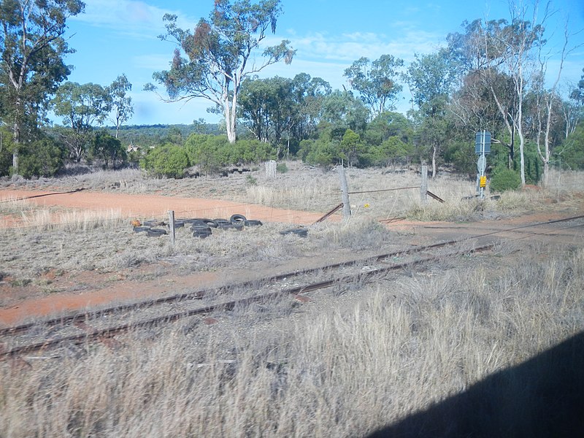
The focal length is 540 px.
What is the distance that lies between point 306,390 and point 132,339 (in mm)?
2486

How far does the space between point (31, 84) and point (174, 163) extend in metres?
13.9

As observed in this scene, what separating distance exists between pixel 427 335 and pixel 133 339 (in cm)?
338

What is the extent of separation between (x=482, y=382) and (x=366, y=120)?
49671mm

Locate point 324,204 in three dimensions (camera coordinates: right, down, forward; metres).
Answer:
(1.53, -0.67, 25.39)

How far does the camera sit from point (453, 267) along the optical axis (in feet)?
37.1

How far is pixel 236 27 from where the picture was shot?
52375mm

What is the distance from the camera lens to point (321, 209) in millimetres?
23922

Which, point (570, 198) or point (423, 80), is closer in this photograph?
point (570, 198)

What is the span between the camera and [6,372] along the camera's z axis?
187 inches

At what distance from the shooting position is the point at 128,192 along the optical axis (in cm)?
3450

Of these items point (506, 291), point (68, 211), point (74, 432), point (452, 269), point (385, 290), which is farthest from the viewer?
point (68, 211)

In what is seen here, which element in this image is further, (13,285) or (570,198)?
(570,198)

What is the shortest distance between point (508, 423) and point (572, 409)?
0.90 meters

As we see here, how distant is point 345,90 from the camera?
2283 inches

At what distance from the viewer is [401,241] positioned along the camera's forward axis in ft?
49.4

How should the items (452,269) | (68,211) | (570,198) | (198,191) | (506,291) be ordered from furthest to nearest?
(198,191)
(570,198)
(68,211)
(452,269)
(506,291)

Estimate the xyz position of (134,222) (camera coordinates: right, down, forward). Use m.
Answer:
(-5.02, 0.10, 17.25)

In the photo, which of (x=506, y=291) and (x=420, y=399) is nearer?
(x=420, y=399)

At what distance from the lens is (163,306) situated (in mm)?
8406

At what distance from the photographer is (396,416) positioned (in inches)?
173

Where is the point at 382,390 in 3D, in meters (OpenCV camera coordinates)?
(0.78, 1.48, 4.65)

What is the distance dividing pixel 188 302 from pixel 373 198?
20.6 metres
